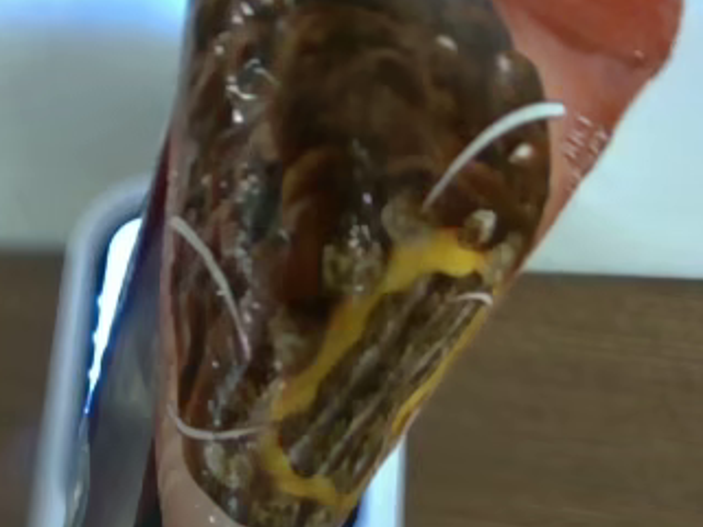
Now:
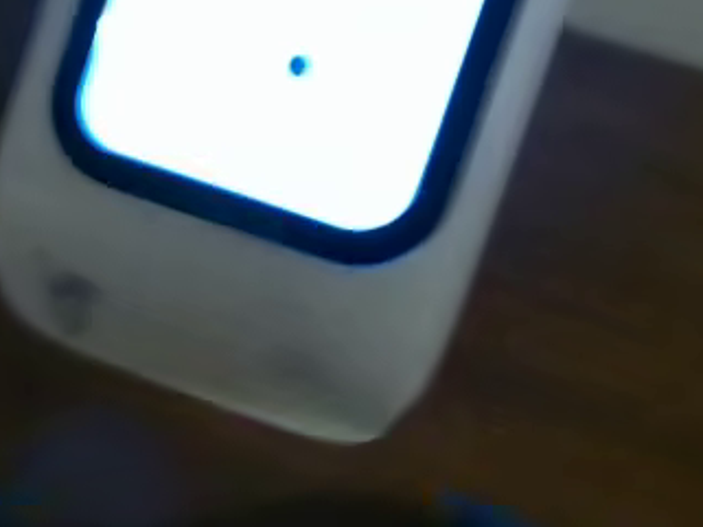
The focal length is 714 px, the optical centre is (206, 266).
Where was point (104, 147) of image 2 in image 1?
hidden
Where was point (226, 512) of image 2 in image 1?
out of view
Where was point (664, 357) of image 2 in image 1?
out of view
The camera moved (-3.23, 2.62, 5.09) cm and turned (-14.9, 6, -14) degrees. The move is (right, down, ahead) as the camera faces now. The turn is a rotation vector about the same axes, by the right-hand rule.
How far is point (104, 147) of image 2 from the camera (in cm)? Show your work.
Same point in image 1: hidden, so can't triangulate
Estimated depth ~ 13.0 cm
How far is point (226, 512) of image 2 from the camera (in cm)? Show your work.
Same point in image 1: out of view, so can't triangulate
Estimated depth ~ 17.1 cm
